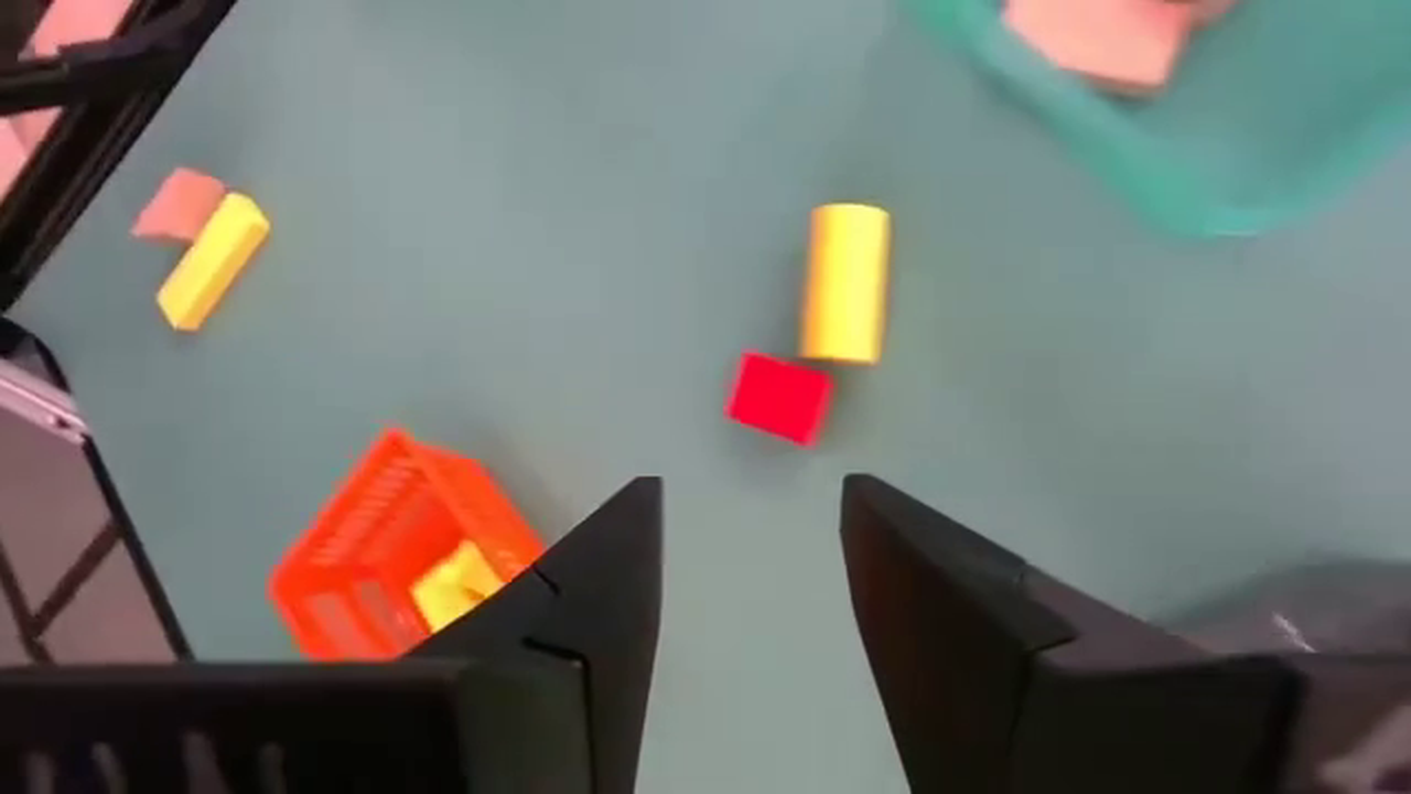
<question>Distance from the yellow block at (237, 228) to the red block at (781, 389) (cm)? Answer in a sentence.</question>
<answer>The real-world distance between the red block at (781, 389) and the yellow block at (237, 228) is approximately 35.9 centimetres.</answer>
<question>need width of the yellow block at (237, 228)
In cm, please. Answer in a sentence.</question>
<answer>The yellow block at (237, 228) has a width of 3.5 centimetres.</answer>
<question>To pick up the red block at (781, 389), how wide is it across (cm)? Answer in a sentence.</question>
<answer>In reality, the red block at (781, 389) is 3.8 centimetres wide.</answer>
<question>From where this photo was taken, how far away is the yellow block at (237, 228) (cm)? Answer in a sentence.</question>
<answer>The yellow block at (237, 228) has a depth from the camera of 43.4 centimetres.</answer>
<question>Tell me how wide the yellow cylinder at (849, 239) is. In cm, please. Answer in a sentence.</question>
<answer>To grasp the yellow cylinder at (849, 239), the gripper must open about 3.0 centimetres.</answer>
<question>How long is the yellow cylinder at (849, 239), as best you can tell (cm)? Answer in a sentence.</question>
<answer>The longest visible dimension of the yellow cylinder at (849, 239) is 6.1 centimetres.</answer>
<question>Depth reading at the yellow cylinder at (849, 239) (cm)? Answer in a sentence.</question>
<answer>In this image, the depth of the yellow cylinder at (849, 239) is roughly 28.0 centimetres.</answer>
